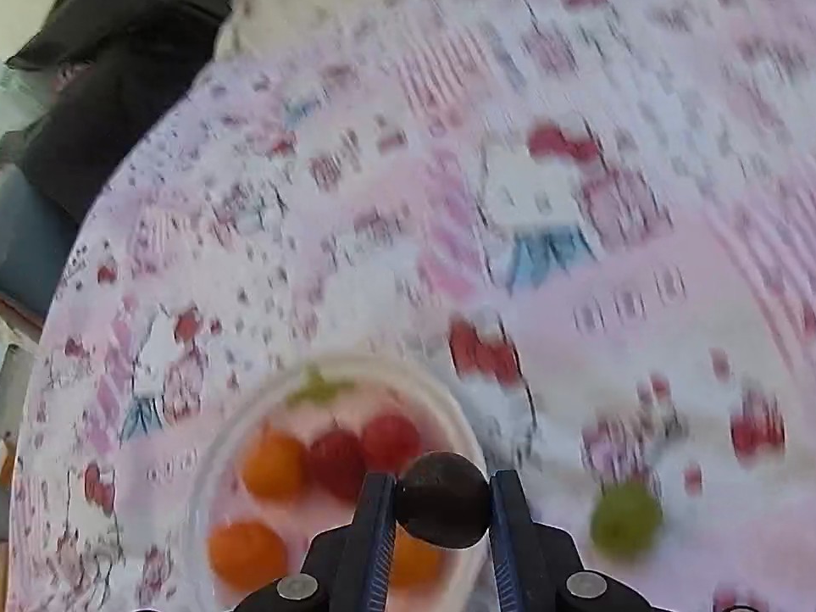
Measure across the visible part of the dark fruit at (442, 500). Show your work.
Actual span ≈ 2.3 cm
Edges: (439, 548), (447, 451)
Apparent span = √((447 − 439)² + (548 − 451)²) = 97 px
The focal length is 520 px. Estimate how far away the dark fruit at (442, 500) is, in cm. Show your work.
Distance from the camera = focal length × actual span / apparent span = 520 × 2.3 / 97 = 12.3 cm
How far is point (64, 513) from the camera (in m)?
0.350
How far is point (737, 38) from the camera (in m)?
0.294
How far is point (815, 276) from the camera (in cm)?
19.7
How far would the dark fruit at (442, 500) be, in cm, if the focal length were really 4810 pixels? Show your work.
Distance from the camera = focal length × actual span / apparent span = 4810 × 2.3 / 97 = 114.1 cm
